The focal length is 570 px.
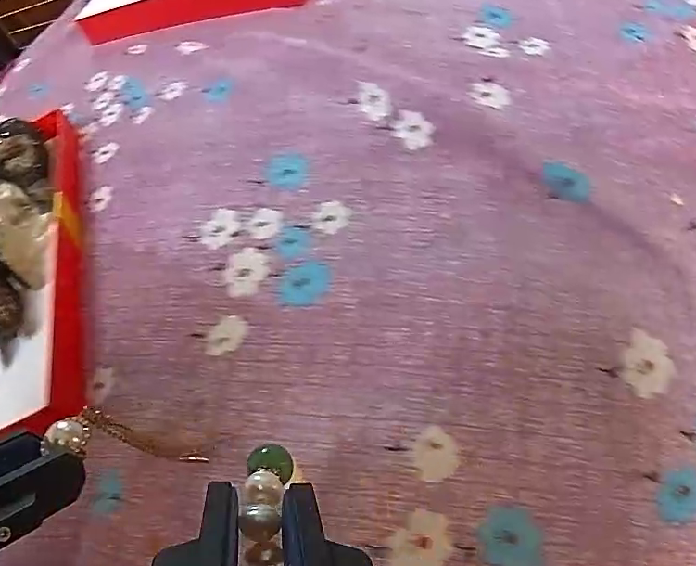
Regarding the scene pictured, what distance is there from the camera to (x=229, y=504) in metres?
0.10

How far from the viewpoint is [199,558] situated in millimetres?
86

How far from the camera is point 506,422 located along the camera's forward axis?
202 mm

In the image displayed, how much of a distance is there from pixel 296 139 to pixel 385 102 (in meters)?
0.06

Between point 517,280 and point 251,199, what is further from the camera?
point 251,199

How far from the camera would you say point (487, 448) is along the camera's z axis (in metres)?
0.20

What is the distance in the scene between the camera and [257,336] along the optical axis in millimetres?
250

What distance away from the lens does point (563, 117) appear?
0.927 ft

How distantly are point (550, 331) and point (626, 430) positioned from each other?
50 mm

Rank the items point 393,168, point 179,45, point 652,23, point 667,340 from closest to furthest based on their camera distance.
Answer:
point 667,340 < point 393,168 < point 652,23 < point 179,45

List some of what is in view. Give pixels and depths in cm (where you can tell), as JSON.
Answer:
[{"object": "pendant", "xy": [68, 438], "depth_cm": 16.8}, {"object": "green bead", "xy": [269, 460], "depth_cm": 13.6}, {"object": "bracelet", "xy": [263, 513]}]

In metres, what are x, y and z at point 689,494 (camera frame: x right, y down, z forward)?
(0.127, 0.070, 0.169)

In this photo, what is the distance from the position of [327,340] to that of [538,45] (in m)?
0.23

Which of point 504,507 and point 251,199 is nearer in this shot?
point 504,507

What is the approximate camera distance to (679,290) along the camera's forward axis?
0.699 feet

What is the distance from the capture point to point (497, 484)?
0.19m

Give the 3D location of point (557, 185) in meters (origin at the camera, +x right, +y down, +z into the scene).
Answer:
(0.101, -0.048, 0.258)

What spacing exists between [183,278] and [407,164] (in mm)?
129
